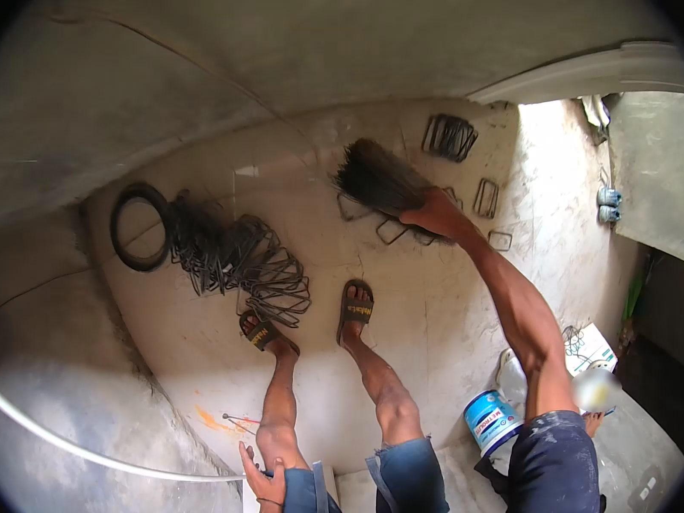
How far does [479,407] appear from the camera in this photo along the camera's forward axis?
1.163 m

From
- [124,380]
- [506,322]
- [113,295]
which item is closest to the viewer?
[506,322]

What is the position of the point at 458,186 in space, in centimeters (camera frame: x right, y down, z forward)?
(42.6, -25.5, 87.0)

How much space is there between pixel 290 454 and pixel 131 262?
0.862 m

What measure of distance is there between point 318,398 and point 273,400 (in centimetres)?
47.1

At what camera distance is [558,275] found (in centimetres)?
107.9

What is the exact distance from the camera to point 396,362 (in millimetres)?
1062

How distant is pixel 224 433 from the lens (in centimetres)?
110.8

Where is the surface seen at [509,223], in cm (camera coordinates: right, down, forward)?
(71.4, -14.5, 95.2)

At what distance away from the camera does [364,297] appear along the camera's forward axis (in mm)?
911

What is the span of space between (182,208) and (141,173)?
0.774 ft

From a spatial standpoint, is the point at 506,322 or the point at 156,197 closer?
the point at 506,322

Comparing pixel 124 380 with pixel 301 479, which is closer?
pixel 301 479

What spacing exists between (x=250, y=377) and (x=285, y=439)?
575mm

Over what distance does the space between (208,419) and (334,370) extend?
2.599 feet

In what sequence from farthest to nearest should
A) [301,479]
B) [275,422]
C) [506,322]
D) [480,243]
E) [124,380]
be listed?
[124,380]
[275,422]
[301,479]
[480,243]
[506,322]

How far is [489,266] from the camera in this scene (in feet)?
1.113

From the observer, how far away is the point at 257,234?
80.8cm

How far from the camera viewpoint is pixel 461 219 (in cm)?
38.9

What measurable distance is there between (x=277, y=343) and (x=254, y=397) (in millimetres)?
406

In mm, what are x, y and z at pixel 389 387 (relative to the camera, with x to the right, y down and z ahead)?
(114, 314, 570)

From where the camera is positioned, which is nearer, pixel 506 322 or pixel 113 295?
pixel 506 322

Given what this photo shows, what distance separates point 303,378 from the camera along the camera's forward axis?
1.020 m
